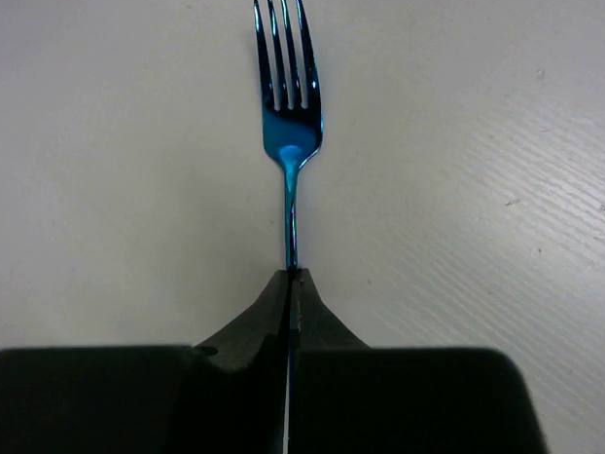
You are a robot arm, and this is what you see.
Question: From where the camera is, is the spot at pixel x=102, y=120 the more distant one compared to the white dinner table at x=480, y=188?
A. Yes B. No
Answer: A. Yes

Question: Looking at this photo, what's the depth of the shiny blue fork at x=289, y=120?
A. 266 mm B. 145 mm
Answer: B. 145 mm

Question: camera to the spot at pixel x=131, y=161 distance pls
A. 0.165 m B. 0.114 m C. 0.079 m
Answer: A. 0.165 m

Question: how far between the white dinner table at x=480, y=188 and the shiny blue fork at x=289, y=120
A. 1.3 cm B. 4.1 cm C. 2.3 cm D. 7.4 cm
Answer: D. 7.4 cm

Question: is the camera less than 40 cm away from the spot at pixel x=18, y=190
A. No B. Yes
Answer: B. Yes

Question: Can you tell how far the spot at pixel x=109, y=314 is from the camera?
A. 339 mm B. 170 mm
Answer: B. 170 mm

